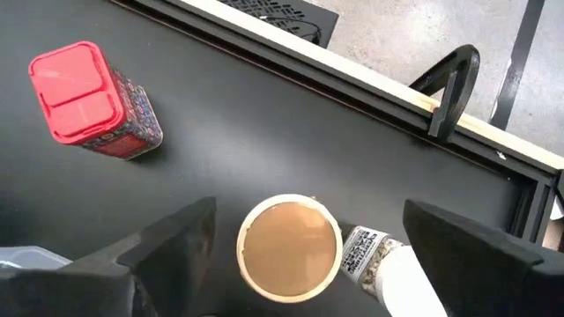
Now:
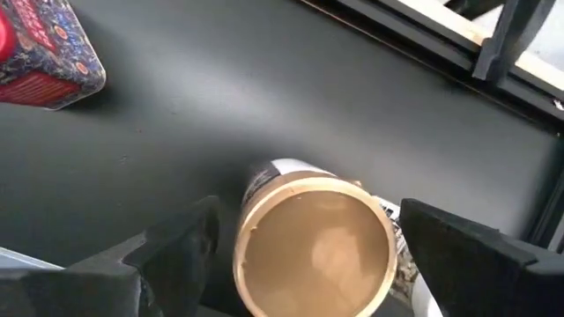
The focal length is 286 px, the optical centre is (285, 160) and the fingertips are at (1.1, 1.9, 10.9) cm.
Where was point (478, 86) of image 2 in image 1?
[436, 142]
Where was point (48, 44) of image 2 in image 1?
[135, 117]
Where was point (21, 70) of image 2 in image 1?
[122, 132]
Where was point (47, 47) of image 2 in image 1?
[135, 119]
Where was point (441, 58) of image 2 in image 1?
[405, 122]
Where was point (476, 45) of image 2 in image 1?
[429, 112]
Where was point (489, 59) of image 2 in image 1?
[438, 122]
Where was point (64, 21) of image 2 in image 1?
[142, 101]
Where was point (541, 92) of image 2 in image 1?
[485, 145]
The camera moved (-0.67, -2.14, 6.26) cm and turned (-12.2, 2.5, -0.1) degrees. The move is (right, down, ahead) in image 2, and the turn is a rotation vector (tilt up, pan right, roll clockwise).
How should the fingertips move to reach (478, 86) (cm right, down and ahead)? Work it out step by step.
Match in image 1: (436, 142)
Lens distortion: small
With the camera's turn undone = (436, 142) rotated by (12.2, -2.5, 0.1) degrees = (426, 80)
Parallax in x = 426 − 478 = -52 px
Pixels from centre = 426 − 285 = 141 px
Depth = (focal length × move right − pixels from centre × move ahead) / parallax = (286 × (-0.67) − 141 × 6.26) / (-52) = (-191.62 − 882.66) / (-52) = -1074.28 / (-52) = 20.7 cm
Right of the camera ≈ 14.1 cm
Down from the camera ≈ -5.4 cm
Offset = (right, down, depth) − fingertips = (14.1, -5.4, 20.7) − (1.1, 1.9, 10.9) = (13.0, -7.3, 9.8) cm
Between the fingers? no
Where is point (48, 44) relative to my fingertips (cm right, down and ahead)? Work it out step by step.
Match in image 1: (135, 117)
Lens distortion: small
With the camera's turn undone = (135, 117) rotated by (12.2, -2.5, 0.1) degrees = (109, 49)
Parallax in x = 109 − 48 = 61 px
Pixels from centre = 109 − 285 = -176 px
Depth = (focal length × move right − pixels from centre × move ahead) / parallax = (286 × (-0.67) − (-176) × 6.26) / 61 = (-191.62 − (-1101.76)) / 61 = 910.14 / 61 = 14.9 cm
Right of the camera ≈ -12.6 cm
Down from the camera ≈ -6.1 cm
Offset = (right, down, depth) − fingertips = (-12.6, -6.1, 14.9) − (1.1, 1.9, 10.9) = (-13.7, -8.0, 4.0) cm
Between the fingers? no
